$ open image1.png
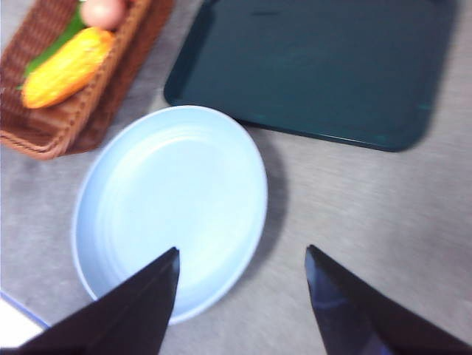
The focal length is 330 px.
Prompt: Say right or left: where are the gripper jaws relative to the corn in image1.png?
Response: right

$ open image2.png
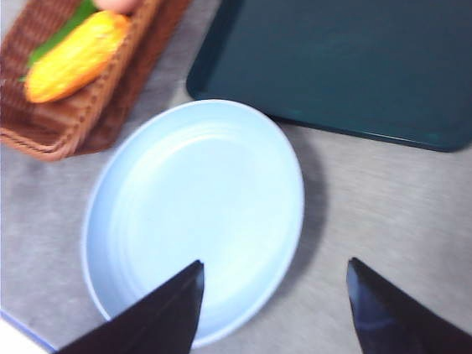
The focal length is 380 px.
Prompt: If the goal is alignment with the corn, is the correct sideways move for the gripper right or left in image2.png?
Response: left

